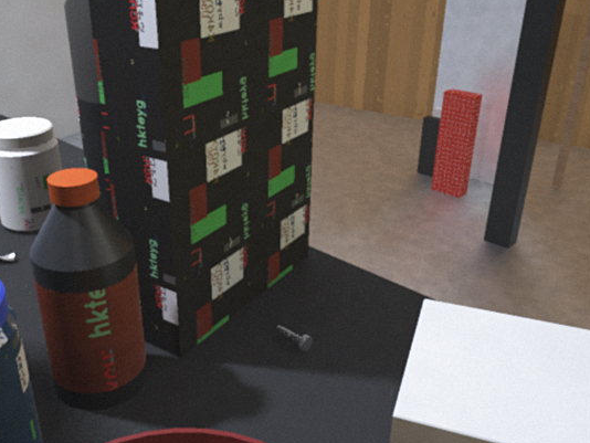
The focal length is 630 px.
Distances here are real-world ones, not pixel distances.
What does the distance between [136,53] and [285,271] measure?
0.877ft

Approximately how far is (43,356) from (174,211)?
0.533 feet

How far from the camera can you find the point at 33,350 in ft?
1.544

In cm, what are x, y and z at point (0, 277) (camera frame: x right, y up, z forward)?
(-27.4, -5.3, 56.5)

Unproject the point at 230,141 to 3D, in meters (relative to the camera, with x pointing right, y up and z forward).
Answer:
(-0.047, 0.058, 0.456)

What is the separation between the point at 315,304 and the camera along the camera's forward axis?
54.2 centimetres

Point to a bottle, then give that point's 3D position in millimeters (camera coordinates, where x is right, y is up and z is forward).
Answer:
(88, 296), at (-127, -46, 378)

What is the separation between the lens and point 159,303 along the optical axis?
1.502ft

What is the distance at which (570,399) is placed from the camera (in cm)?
33.3

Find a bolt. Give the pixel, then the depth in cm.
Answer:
(301, 340), 47.8 cm

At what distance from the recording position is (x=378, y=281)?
1.901 ft

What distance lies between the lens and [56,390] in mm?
423

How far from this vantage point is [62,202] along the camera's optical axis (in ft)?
1.207

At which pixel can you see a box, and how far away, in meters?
[502, 435], 0.308 meters

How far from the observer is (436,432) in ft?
1.027
